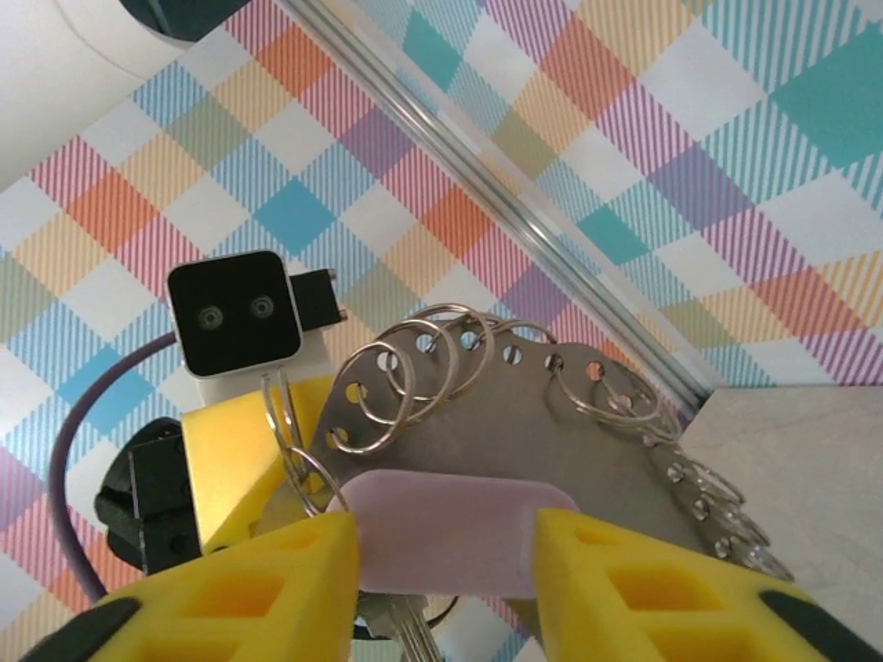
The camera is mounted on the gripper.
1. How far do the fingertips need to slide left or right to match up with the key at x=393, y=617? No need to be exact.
10 mm to the left.
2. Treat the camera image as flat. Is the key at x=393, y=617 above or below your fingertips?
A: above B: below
B: below
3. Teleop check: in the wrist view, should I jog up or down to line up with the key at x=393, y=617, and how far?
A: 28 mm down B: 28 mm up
A: 28 mm down
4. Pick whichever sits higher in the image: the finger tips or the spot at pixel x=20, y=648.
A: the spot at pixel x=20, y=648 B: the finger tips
B: the finger tips
